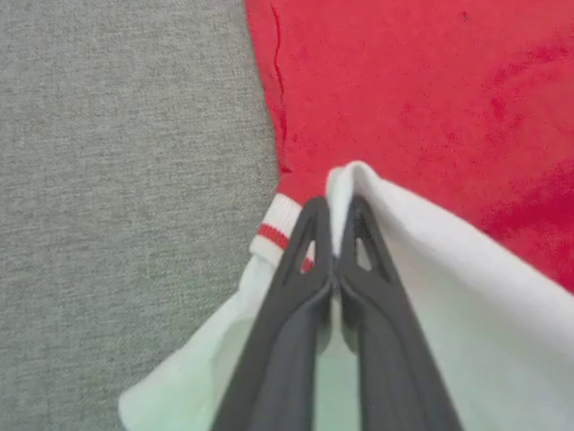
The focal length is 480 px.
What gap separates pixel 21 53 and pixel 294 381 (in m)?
0.157

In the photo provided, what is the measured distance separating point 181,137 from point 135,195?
0.079ft

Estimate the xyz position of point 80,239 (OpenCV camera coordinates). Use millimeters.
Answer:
(-60, 7, 141)

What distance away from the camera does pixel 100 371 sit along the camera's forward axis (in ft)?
0.424

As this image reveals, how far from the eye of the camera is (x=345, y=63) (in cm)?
16.3

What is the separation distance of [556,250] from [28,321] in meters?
0.150

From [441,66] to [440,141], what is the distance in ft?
0.112

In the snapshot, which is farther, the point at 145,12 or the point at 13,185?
the point at 145,12

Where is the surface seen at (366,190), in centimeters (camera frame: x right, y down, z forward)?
(1.7, -0.6, 10.2)

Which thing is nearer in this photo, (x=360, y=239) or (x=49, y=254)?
(x=360, y=239)

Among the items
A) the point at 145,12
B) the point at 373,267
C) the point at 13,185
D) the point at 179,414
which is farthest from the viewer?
the point at 145,12

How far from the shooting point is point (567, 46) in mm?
166

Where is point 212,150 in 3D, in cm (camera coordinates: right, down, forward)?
(-2.4, -2.1, 15.3)

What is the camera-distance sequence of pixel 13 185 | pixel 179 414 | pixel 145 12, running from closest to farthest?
1. pixel 179 414
2. pixel 13 185
3. pixel 145 12

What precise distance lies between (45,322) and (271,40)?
114mm

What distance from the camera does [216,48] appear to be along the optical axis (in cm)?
16.9

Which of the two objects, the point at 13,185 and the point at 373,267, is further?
the point at 13,185

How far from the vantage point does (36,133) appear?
15.3cm

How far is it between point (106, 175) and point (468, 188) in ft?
0.365

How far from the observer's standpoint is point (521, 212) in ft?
0.448

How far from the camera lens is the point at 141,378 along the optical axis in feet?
0.424

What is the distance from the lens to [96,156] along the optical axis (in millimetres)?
151

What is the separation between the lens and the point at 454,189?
0.140 metres
